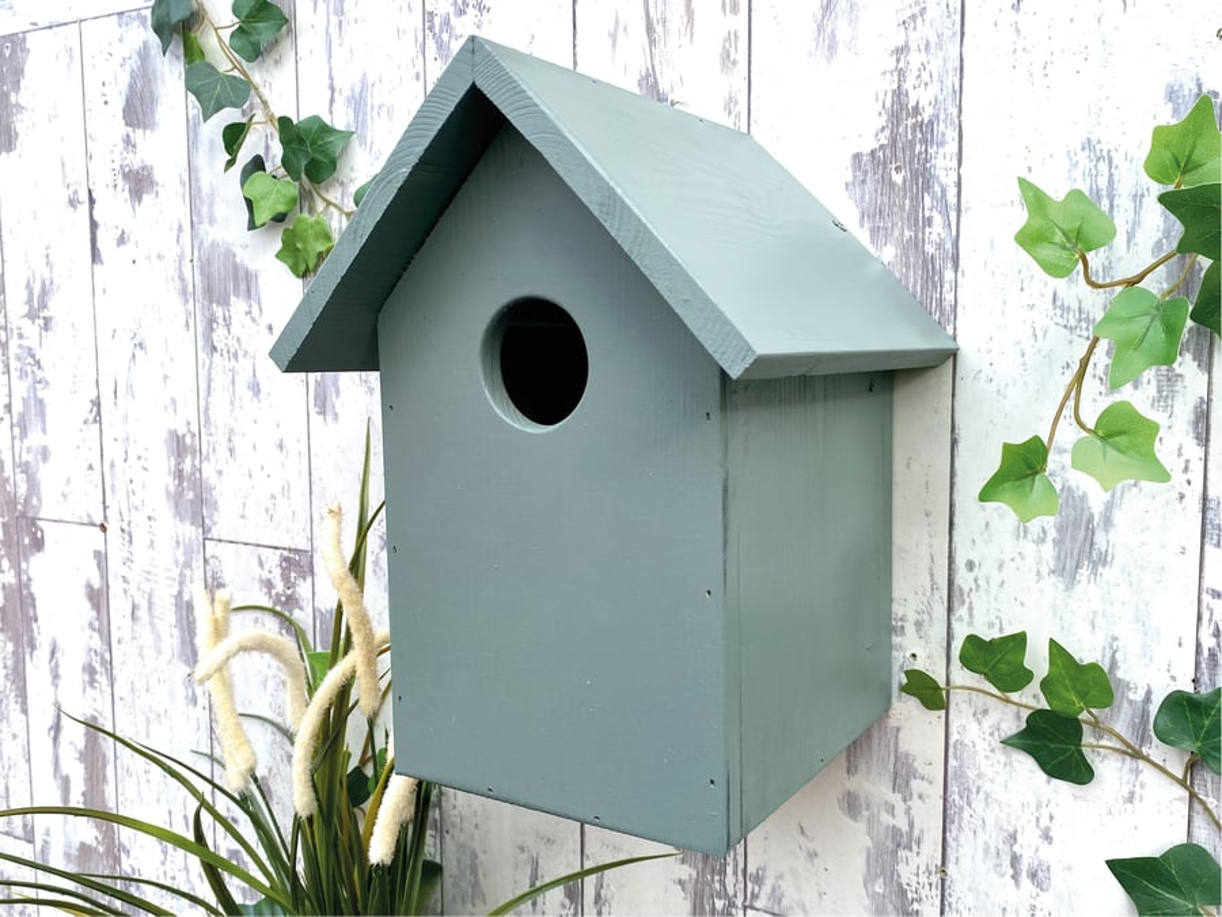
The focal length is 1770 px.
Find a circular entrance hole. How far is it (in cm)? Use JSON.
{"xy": [534, 363], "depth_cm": 64.4}
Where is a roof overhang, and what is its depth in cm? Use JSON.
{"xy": [646, 207], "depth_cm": 50.4}
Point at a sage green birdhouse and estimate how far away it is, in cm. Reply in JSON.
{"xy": [619, 453], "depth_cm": 53.3}
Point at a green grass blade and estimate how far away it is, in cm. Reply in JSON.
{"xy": [189, 787], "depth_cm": 64.3}
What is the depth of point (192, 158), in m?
0.785
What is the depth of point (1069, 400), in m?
0.582
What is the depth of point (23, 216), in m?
0.859
